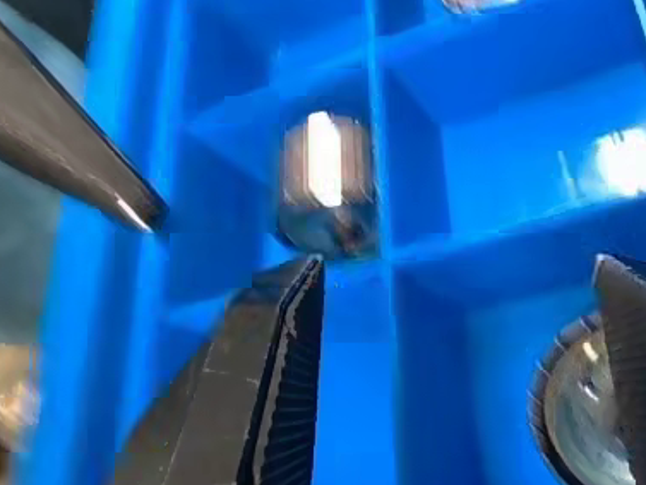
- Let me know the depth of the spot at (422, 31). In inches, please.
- It's 6 in away.
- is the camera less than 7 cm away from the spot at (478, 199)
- no
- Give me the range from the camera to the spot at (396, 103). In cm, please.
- About 15 cm.
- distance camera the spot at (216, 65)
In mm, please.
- Roughly 196 mm.
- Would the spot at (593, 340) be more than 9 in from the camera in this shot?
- no
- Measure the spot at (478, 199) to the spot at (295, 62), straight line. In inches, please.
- Close to 3 in.
